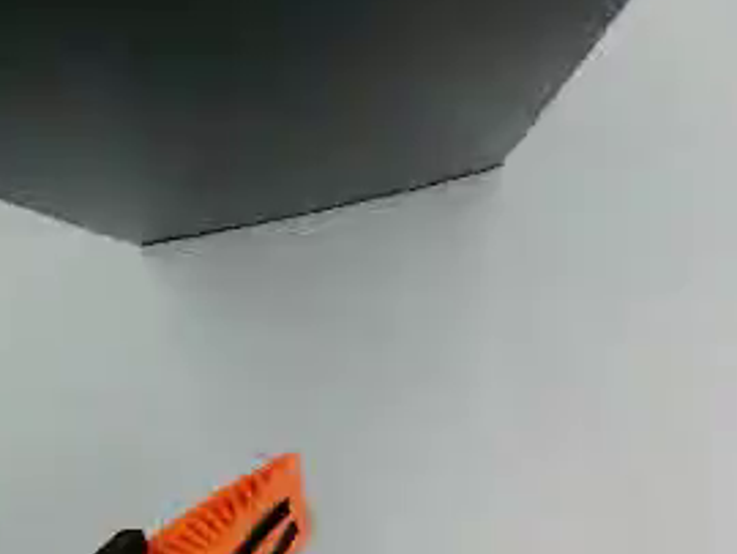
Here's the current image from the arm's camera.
Point (x=156, y=380) lies at roughly 88.5 cm from the camera.
Point (x=683, y=20) lies at roughly 93.8 cm from the camera.
Point (x=492, y=337) lies at roughly 89.2 cm from the camera.
Point (x=252, y=413) lies at roughly 88.1 cm from the camera.
